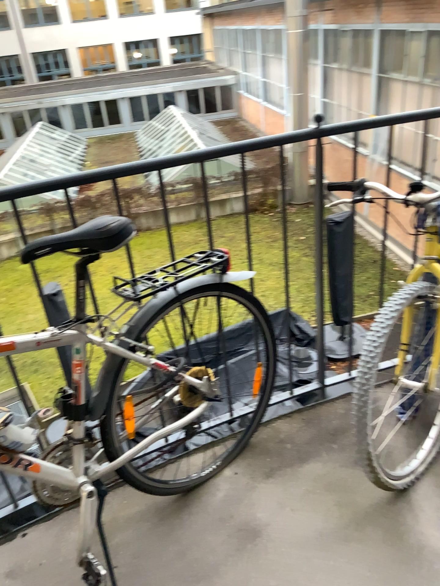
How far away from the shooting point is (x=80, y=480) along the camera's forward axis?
1340mm

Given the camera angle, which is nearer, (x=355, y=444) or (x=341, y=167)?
(x=341, y=167)

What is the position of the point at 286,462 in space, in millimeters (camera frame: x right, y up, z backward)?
(227, -592, -1635)

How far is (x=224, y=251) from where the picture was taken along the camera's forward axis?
60.5 inches

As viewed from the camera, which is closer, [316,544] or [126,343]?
[126,343]

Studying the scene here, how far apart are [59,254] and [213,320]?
0.52 meters

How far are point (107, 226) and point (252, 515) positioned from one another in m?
0.97

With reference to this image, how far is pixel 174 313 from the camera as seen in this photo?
1.40m

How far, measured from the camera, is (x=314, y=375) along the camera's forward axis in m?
1.85

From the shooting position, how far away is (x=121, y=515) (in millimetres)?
1507

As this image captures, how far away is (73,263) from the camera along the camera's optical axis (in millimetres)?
1191

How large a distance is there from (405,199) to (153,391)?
95cm

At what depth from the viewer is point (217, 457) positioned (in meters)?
1.66

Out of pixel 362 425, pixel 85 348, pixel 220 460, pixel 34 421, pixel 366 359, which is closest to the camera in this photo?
pixel 34 421

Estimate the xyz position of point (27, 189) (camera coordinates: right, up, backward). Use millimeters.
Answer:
(-474, 240, -1204)

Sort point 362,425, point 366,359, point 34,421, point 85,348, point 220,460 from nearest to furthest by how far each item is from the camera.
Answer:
point 34,421, point 85,348, point 366,359, point 362,425, point 220,460

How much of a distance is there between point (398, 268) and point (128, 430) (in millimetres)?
1046

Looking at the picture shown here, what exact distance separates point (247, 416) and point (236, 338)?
1.15 ft

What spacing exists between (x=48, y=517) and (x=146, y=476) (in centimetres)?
34

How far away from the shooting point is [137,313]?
1.31 meters

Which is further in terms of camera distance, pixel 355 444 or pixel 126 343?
pixel 355 444

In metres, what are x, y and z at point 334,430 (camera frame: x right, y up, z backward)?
(0.41, -0.52, -1.74)

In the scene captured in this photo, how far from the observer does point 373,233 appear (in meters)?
1.72
